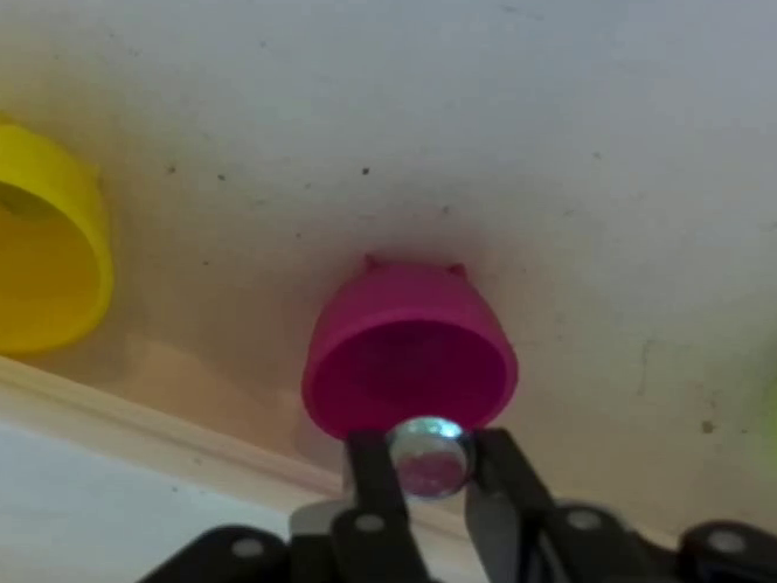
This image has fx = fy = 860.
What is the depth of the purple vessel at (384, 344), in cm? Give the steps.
True size ≈ 5.1 cm
Edge pixels: (308, 350), (506, 337)
Size in pixels = √((506 − 308)² + (350 − 337)²) = 198 px
Depth = focal length × true size / size in pixels = 860 × 5.1 / 198 = 22.2 cm
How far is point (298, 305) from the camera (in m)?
0.26
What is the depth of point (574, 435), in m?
0.31
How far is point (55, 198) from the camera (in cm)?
19.1
